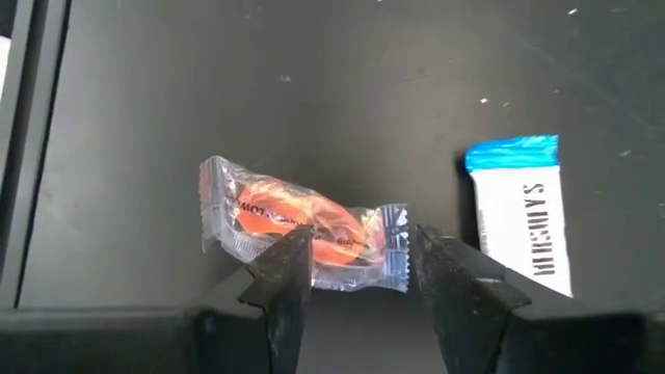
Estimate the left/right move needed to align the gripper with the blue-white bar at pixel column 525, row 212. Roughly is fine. Estimate: 0.05 m to the right.
